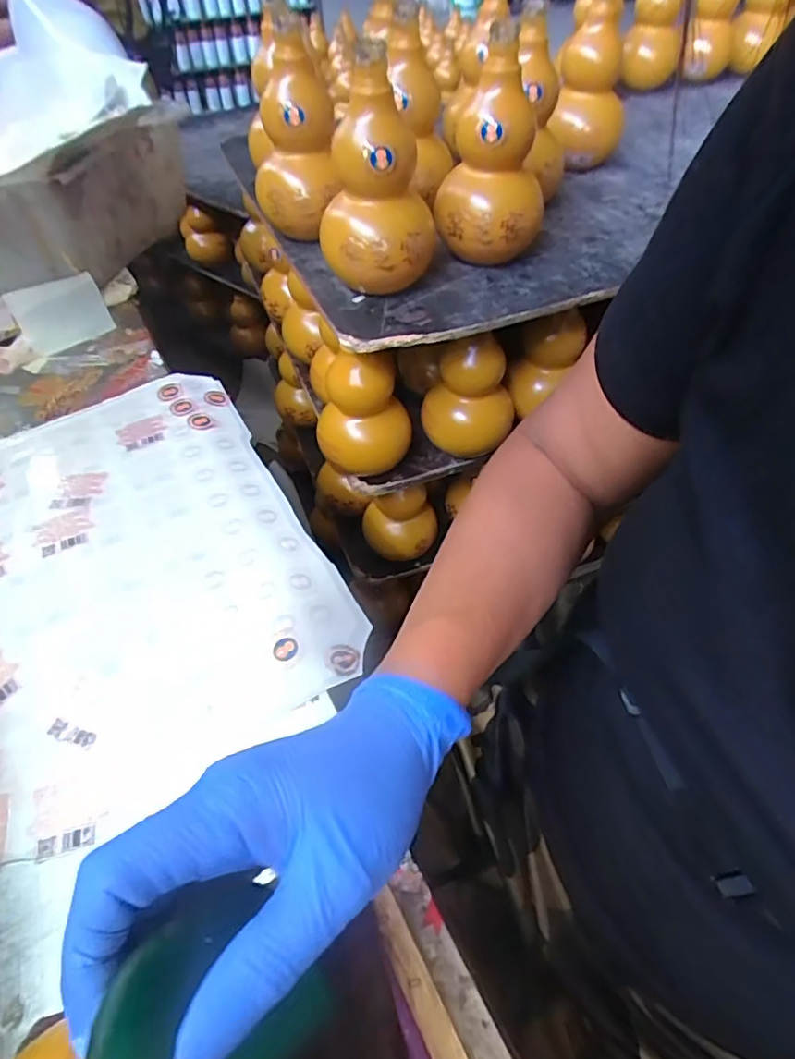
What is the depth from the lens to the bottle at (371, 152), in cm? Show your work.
Edges: (383, 43), (347, 287)
Physical span across the line of sight ≈ 21.1 cm
Apparent span = sqrt((383 - 347)^2 + (287 - 43)^2) = 247 px
Focal length ≈ 570 px
Distance from the camera = focal length * physical span / apparent span = 570 * 21.1 / 247 = 48.7 cm
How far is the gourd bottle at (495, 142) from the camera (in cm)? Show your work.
Edges: (495, 21), (495, 266)
Physical span across the line of sight ≈ 22.1 cm
Apparent span = 266 - 21 = 245 px
Distance from the camera = focal length * physical span / apparent span = 570 * 22.1 / 245 = 51.4 cm
